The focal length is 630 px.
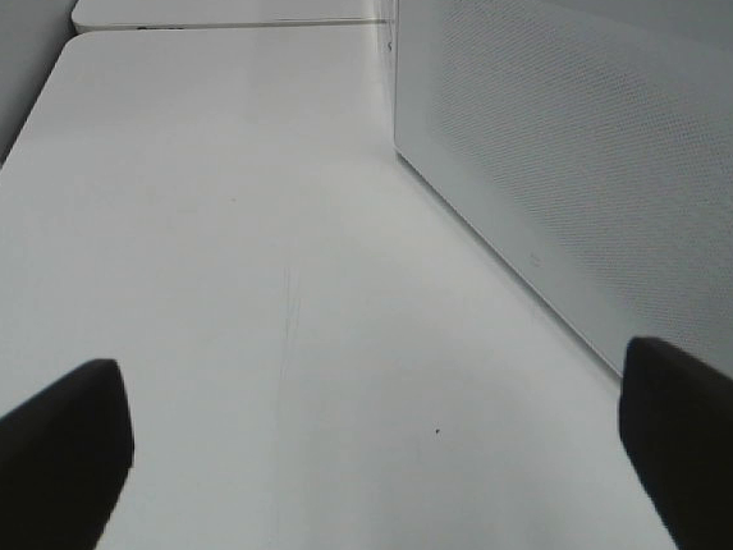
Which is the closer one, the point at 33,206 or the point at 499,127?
the point at 499,127

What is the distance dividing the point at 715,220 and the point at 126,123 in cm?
49.6

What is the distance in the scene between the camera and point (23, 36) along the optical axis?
61.7 centimetres

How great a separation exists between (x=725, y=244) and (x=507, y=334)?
16.7cm

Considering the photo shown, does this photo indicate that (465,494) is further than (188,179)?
No

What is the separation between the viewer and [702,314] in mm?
313

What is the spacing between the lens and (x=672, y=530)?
109mm

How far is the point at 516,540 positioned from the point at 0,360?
339mm

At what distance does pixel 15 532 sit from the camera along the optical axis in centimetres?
8.9

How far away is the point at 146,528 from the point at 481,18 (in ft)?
1.123

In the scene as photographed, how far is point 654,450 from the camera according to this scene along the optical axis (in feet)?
0.366

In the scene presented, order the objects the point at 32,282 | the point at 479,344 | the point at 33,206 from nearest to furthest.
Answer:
the point at 479,344 < the point at 32,282 < the point at 33,206

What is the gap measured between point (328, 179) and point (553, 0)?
0.848ft

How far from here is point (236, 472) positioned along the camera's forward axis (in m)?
0.374

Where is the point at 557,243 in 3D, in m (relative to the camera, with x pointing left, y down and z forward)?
(-0.120, -0.020, 0.394)

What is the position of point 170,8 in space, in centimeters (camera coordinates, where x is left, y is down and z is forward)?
(22.2, -30.3, 71.0)

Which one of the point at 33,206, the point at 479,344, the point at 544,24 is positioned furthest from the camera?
the point at 33,206

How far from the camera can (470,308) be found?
441 mm

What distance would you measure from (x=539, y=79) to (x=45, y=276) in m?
0.368

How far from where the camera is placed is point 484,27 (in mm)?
363

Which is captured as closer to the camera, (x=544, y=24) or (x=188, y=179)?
(x=544, y=24)

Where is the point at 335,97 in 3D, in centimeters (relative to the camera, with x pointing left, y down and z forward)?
(3.0, -17.0, 59.9)

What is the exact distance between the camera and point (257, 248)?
1.577 feet
